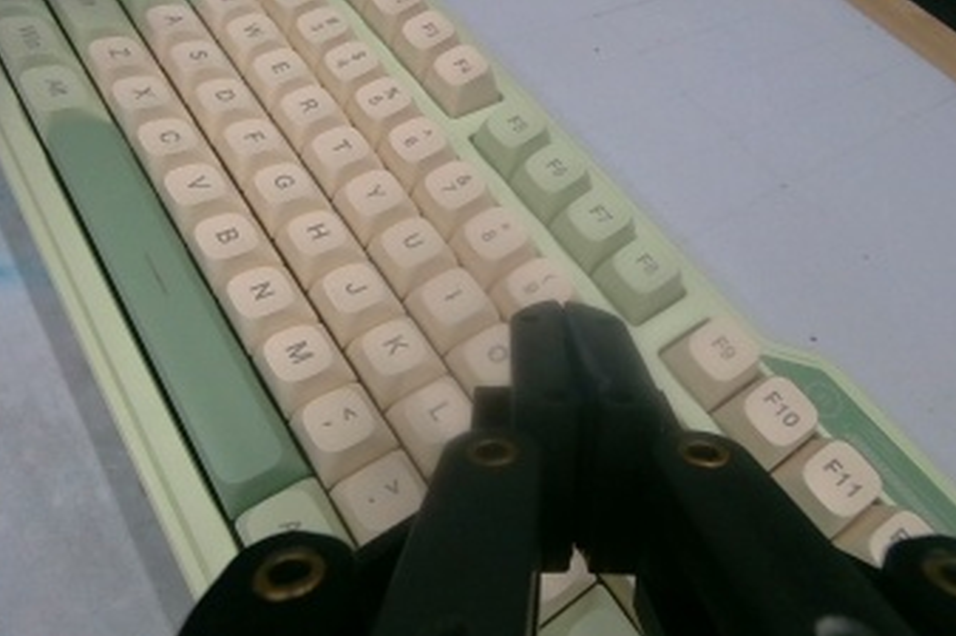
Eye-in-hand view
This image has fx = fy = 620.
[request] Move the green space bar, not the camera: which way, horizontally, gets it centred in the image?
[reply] right
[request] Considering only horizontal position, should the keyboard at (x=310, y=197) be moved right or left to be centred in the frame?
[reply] right
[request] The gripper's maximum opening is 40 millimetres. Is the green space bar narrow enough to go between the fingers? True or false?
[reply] true
